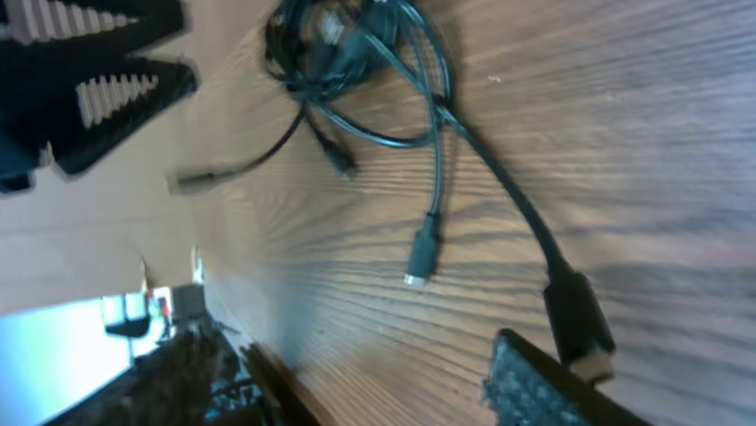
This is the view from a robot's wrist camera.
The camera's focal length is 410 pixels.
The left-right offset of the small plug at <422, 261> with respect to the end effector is 3.0 cm right.
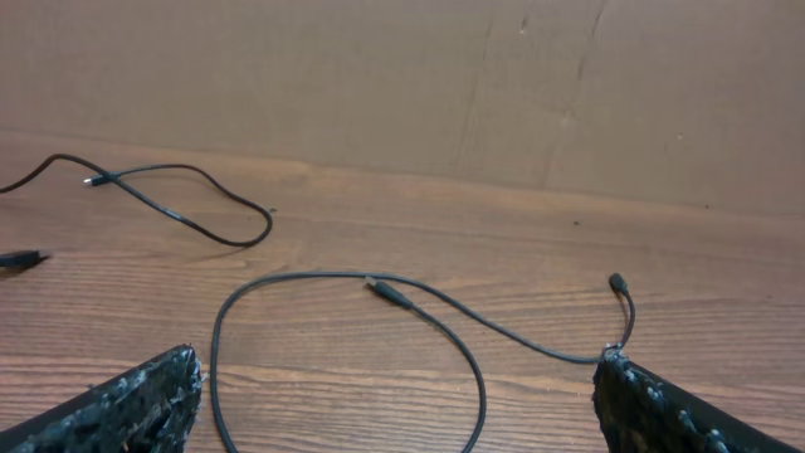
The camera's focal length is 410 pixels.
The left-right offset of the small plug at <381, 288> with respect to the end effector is 2.0 cm left.
